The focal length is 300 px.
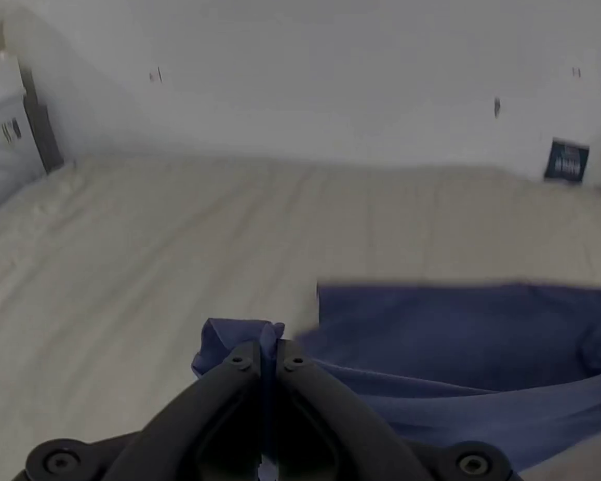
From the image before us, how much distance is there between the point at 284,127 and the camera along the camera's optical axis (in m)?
0.75

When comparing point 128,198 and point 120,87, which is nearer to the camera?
point 128,198

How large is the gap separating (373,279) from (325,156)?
1.576ft

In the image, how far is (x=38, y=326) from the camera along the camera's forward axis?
0.979ft

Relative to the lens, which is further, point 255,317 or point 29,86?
point 29,86

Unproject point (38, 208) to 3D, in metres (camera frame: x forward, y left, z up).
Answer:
(0.559, 0.681, 0.068)

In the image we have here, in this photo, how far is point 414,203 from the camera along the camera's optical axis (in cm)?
56.1

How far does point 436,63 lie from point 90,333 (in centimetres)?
86.0

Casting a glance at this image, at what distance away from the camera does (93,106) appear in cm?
79.2

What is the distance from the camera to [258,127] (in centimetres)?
76.5

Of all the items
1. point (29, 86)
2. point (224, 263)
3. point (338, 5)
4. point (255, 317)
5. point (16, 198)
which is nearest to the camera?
point (255, 317)

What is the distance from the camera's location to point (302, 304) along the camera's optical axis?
14.34 inches

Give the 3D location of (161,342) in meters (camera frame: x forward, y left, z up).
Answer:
(0.309, 0.160, -0.123)

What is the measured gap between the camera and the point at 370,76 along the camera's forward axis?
24.93 inches

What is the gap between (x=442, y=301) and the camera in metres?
0.35

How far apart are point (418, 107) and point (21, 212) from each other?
3.593ft

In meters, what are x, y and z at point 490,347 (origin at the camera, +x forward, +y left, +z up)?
(0.284, -0.220, -0.126)

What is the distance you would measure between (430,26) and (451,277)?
1.875 feet

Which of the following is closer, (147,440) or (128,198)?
(147,440)

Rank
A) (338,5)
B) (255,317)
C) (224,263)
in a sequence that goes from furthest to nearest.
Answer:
(338,5)
(224,263)
(255,317)

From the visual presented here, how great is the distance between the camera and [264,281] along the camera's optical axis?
396 mm

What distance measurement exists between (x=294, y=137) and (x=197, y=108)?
0.30m

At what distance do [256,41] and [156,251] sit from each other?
0.56 metres
